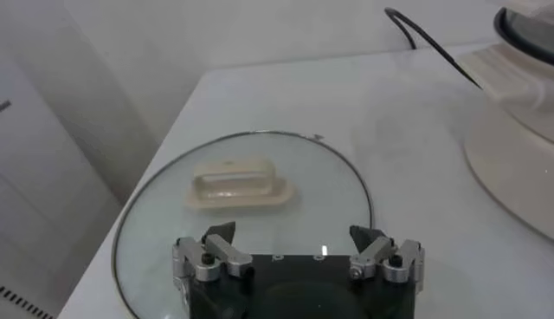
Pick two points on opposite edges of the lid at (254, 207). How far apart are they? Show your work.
Physical size ≈ 28.7 cm
Opposite edges: (112, 262), (355, 170)
Size in the image = √((355 - 112)² + (262 - 170)²) = 260 px
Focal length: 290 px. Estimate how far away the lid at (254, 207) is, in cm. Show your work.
Distance from the camera = focal length × physical size / size in the image = 290 × 28.7 / 260 = 32.0 cm
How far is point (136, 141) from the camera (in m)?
0.775
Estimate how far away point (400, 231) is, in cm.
28.1
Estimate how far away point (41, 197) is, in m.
0.522
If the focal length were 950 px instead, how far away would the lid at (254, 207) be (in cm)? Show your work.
Distance from the camera = focal length × physical size / size in the image = 950 × 28.7 / 260 = 104.9 cm
